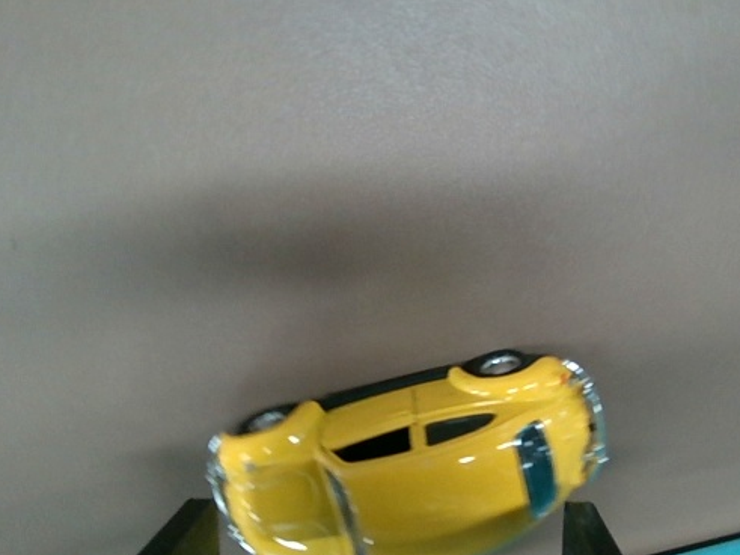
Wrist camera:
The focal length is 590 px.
Question: Gripper-to-car alignment offset, please.
Answer: 5 millimeters right, 20 millimeters up.

